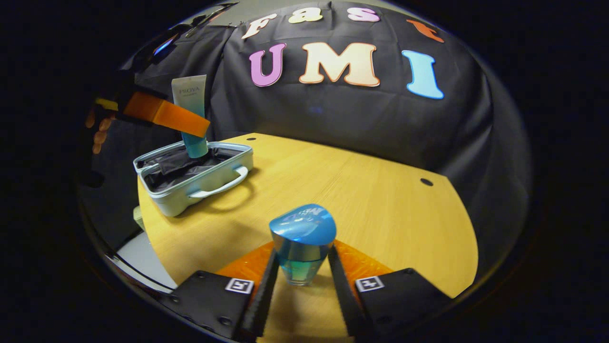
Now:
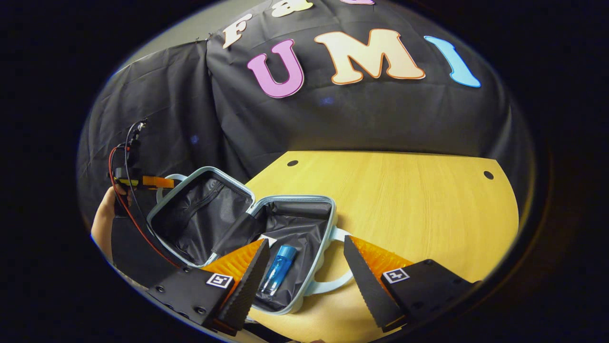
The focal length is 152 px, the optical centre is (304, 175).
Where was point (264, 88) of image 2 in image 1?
[253, 77]
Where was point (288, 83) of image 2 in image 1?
[269, 76]
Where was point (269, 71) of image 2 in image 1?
[261, 64]
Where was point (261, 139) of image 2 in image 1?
[236, 118]
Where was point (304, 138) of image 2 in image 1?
[266, 122]
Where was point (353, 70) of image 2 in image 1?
[318, 73]
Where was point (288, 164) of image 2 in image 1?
[247, 139]
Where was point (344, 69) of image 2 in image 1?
[311, 72]
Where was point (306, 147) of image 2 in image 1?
[269, 132]
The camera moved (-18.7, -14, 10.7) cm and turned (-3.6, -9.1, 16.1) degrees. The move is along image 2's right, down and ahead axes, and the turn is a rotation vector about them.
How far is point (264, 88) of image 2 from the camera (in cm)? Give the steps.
Same point in image 1: (253, 77)
Lens distortion: too large to triangulate
Depth by eye ≈ 62.7 cm
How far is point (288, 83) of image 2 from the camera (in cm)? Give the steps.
Same point in image 1: (269, 76)
Lens distortion: too large to triangulate
Depth by eye ≈ 56.2 cm
